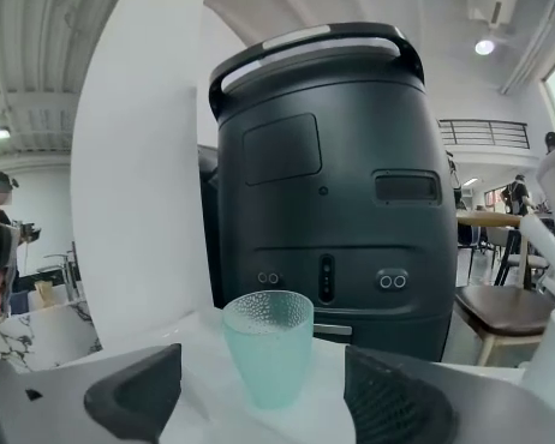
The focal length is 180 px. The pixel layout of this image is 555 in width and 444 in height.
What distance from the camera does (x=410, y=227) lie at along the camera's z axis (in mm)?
274

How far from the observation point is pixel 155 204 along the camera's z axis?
0.28 metres

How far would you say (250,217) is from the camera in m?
0.37

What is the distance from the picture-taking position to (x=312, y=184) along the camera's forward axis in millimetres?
324

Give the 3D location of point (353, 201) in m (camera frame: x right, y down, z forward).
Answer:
(0.128, -0.038, 0.302)

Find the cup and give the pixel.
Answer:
[269,343]

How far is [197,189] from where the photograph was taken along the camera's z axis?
1.171 feet

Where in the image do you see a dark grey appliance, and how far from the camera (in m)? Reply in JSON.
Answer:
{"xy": [321, 177], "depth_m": 0.319}

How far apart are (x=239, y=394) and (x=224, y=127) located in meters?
0.50

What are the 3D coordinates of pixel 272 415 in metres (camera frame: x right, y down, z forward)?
(-0.001, 0.162, 0.101)

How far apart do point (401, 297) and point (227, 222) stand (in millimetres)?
376

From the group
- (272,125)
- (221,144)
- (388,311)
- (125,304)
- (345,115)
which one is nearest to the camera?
(125,304)

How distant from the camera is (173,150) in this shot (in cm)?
31.6

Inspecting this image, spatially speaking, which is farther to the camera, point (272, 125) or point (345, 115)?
point (272, 125)

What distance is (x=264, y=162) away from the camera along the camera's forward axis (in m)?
0.36

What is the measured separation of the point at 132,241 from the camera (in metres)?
0.24

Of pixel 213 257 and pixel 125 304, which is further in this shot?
pixel 213 257

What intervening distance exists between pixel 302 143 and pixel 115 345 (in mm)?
470

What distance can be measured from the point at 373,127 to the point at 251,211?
273 mm
